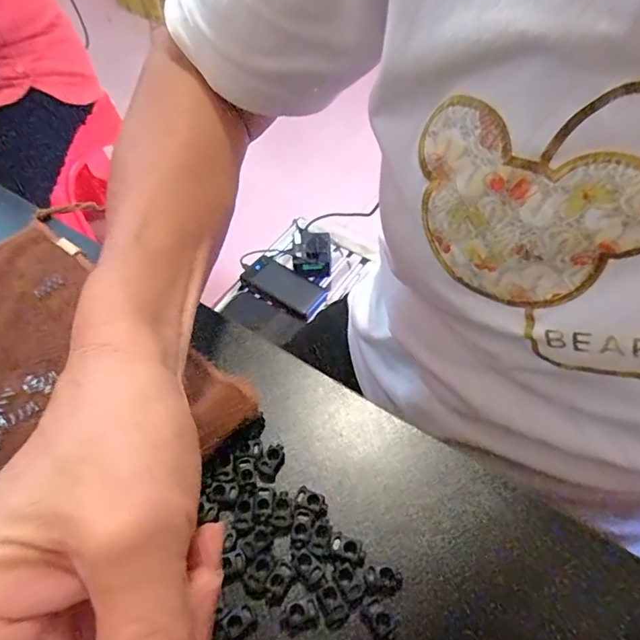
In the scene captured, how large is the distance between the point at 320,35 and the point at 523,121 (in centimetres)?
11.7

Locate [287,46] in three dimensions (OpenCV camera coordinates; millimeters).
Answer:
(-17, -142, 236)

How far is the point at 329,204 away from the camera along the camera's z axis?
3.367ft

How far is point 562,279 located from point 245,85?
19.0 cm

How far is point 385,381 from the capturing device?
376mm

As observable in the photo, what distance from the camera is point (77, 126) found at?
3.010ft

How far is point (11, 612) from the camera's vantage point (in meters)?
0.106

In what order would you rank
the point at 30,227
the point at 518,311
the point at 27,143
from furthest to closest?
the point at 27,143 > the point at 30,227 > the point at 518,311

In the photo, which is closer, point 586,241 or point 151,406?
point 151,406

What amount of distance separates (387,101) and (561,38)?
0.073 m

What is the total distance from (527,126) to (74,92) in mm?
939

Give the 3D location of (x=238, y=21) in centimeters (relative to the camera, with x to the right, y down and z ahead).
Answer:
(-4.2, -15.1, 23.0)

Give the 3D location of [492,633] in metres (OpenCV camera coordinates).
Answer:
(0.079, 0.144, 0.218)

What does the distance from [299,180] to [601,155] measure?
0.845 metres

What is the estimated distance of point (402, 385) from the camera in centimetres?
36.1

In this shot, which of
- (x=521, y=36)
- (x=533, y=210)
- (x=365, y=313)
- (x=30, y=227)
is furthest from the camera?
(x=365, y=313)

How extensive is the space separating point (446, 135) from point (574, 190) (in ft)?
0.181

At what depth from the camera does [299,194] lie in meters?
0.987

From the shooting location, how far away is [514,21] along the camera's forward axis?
0.165 metres

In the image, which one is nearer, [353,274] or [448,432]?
[448,432]

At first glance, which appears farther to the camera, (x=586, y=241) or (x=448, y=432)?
(x=448, y=432)

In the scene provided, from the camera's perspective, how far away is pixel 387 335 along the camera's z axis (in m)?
0.371

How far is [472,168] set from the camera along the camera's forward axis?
0.637 ft
